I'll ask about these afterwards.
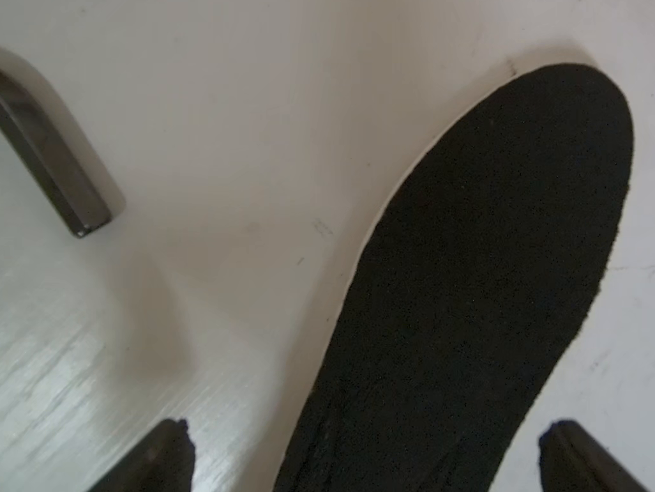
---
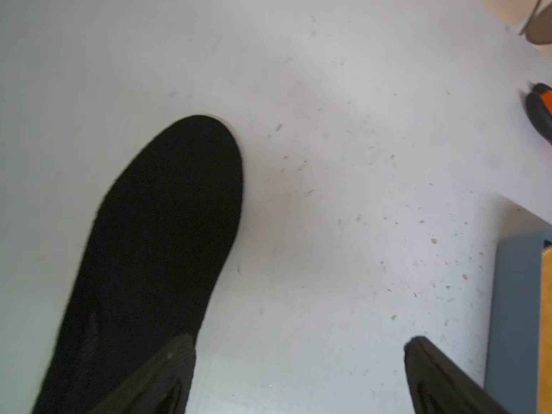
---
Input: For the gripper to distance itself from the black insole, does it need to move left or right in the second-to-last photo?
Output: left
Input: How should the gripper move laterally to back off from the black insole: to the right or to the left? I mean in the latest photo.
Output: right
